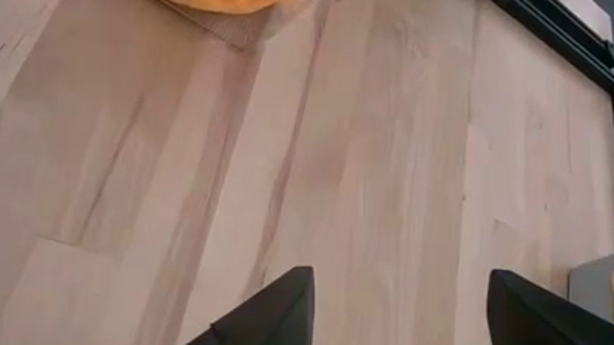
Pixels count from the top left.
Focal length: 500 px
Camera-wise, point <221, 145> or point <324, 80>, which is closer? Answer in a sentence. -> For point <221, 145> versus point <324, 80>, closer to the camera is point <221, 145>.
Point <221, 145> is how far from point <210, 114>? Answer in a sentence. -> Between point <210, 114> and point <221, 145>, the distance is 0.024 m.
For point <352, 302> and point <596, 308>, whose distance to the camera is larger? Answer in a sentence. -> For point <352, 302> versus point <596, 308>, the deeper object is point <596, 308>.
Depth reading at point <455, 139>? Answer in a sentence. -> The depth of point <455, 139> is 0.510 m.
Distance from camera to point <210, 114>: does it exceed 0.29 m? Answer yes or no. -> Yes.
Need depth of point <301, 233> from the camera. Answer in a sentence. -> Point <301, 233> lies at roughly 0.381 m from the camera.
